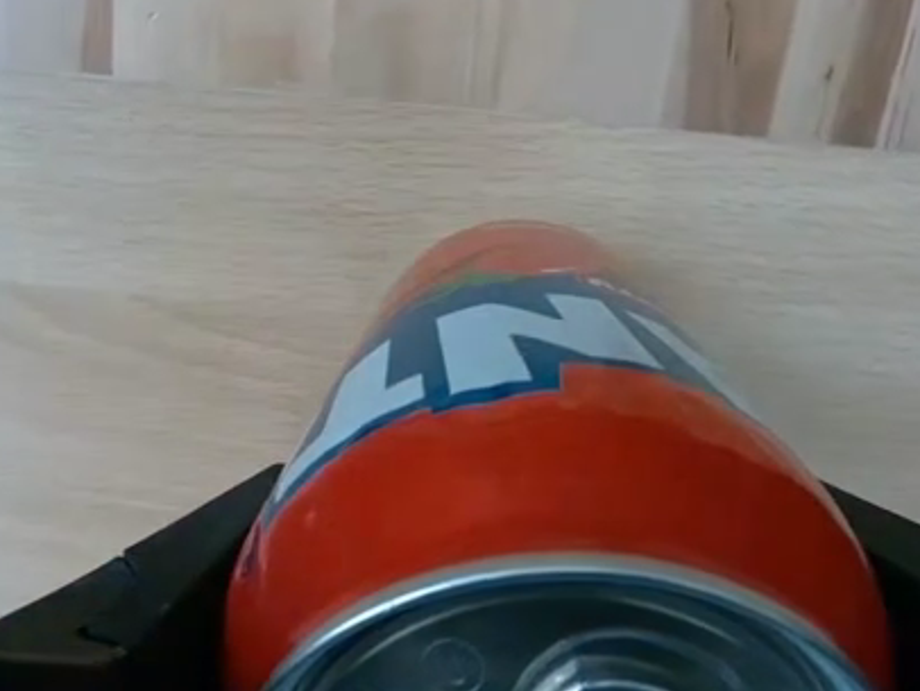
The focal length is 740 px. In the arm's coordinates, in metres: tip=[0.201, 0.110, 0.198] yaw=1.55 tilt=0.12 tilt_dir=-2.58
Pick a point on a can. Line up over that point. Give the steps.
Can: at (554, 587)
Going straight down, the gripper lands at: (523, 499)
Gap right in the picture ≈ 0.001 m
Gap up in the picture ≈ 0.016 m, ignoring height (the point only appears below the landing spot because of the viewpoint)
Picture right, in the arm's axes = (cos(yaw), sin(yaw)) = (cos(1.55), sin(1.55)) = (0.021, 1.000)
Picture up, in the arm's axes = (-sin(yaw), cos(yaw)) = (-1.000, 0.021)
Move = gap right × picture right + gap up × picture up = 0.001 × (0.021, 1.000) + 0.016 × (-1.000, 0.021) = (-0.016, 0.001) m
Goal = tip + move = (0.201, 0.110) + (-0.016, 0.001) = (0.185, 0.111) m
Length of the move = √((-0.016)² + 0.001²) = 0.016 m
Lined up already (within 0.02 m)? 0.016 < 0.02, so yes
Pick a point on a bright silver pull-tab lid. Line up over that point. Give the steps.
Bright silver pull-tab lid: at (549, 667)
Going straight down, the gripper lands at: (523, 499)
Gap right in the picture ≈ 0.001 m
Gap up in the picture ≈ 0.008 m, ignoring height (the point only appears below the landing spot because of the viewpoint)
Picture right, in the arm's axes = (cos(yaw), sin(yaw)) = (cos(1.55), sin(1.55)) = (0.021, 1.000)
Picture up, in the arm's axes = (-sin(yaw), cos(yaw)) = (-1.000, 0.021)
Move = gap right × picture right + gap up × picture up = 0.001 × (0.021, 1.000) + 0.008 × (-1.000, 0.021) = (-0.008, 0.001) m
Goal = tip + move = (0.201, 0.110) + (-0.008, 0.001) = (0.193, 0.111) m
Length of the move = √((-0.008)² + 0.001²) = 0.008 m
Lined up already (within 0.02 m)? 0.008 < 0.02, so yes
